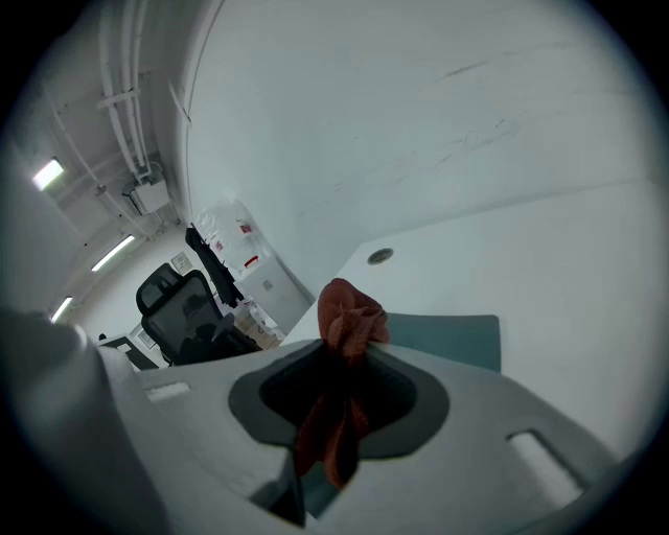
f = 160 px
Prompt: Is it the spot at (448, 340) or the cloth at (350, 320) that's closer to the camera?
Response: The closer one is the cloth.

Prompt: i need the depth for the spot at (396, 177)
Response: It's 37cm away.

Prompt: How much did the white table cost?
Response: Can't tell from the photo.

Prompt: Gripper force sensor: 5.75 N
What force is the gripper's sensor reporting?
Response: 5.75 N

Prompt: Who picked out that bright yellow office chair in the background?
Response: The chair is black, not yellow.

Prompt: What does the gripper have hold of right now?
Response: It is holding a crumpled reddish-brown cloth.

